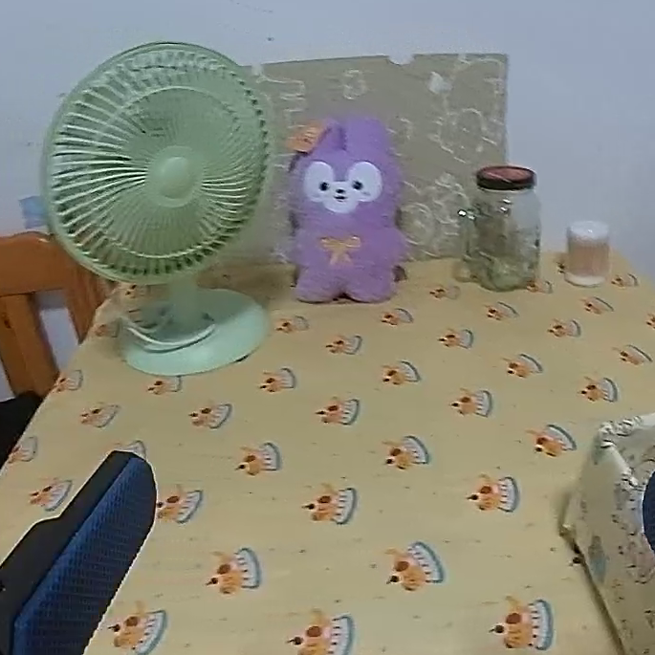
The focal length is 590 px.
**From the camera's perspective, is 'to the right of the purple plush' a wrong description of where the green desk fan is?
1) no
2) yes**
2

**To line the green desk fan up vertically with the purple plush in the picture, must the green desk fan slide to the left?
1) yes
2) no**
2

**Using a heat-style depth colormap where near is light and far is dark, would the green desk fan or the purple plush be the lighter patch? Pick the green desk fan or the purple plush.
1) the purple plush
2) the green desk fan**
2

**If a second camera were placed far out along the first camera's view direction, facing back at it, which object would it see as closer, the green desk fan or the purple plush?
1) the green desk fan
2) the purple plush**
2

